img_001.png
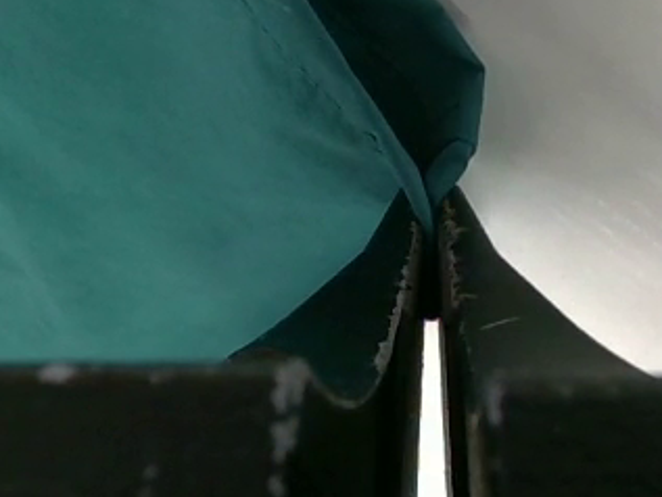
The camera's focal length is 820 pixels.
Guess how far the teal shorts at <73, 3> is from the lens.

~16.1cm

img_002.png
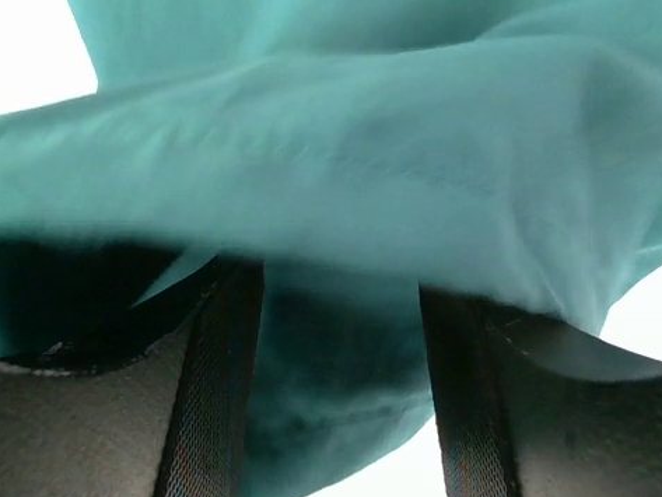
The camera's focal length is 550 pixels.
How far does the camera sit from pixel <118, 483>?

~6.9cm

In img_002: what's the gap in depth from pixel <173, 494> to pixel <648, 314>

~10.5cm

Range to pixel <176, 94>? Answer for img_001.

~16.5cm

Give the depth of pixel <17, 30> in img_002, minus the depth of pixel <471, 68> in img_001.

18.0cm

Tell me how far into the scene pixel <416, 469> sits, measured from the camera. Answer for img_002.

~22.0cm

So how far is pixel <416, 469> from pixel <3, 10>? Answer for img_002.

~35.1cm

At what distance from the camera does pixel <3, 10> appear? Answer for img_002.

~33.7cm

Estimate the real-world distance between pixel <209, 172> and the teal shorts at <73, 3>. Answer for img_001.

~4.3cm

